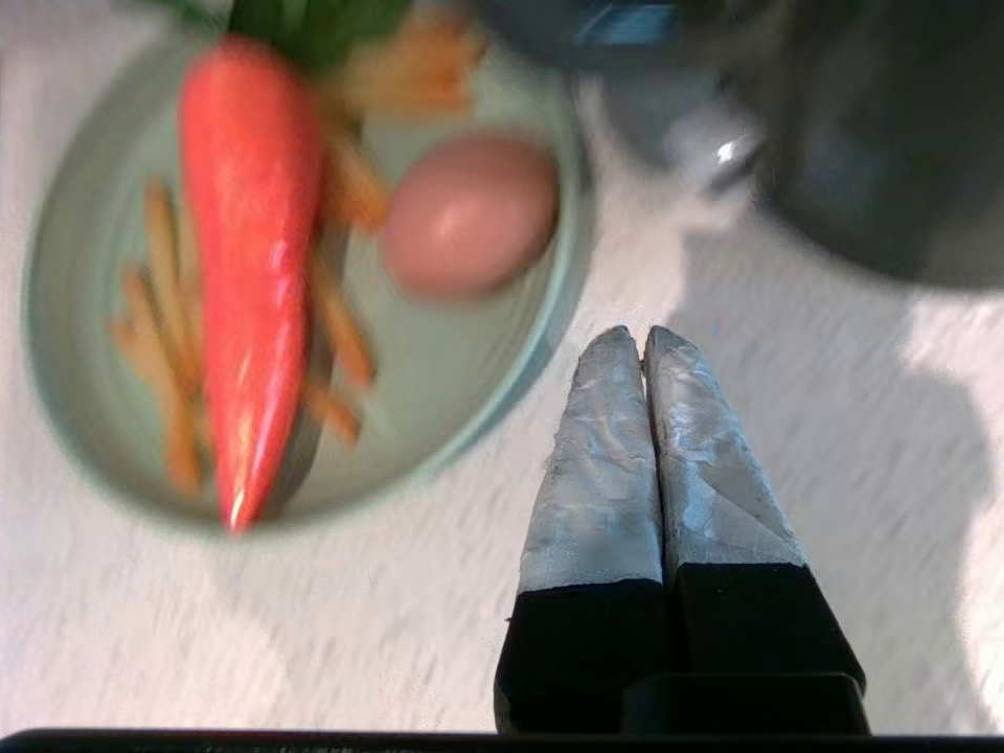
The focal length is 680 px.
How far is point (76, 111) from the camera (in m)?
0.297
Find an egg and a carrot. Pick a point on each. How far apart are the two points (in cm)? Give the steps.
Egg: pixel (470, 215), depth: about 19.8 cm
Carrot: pixel (248, 272), depth: about 21.0 cm
Difference in the image plane: about 7.2 cm
Depth difference = 21.0 - 19.8 = 1.2 cm
Straight-line distance = sqrt(difference in the image plane^2 + depth difference^2) = sqrt(7.2^2 + 1.2^2) = 7.3 cm
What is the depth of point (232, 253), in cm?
20.9
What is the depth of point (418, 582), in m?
0.212
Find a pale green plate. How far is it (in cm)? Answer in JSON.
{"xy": [86, 417], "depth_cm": 24.3}
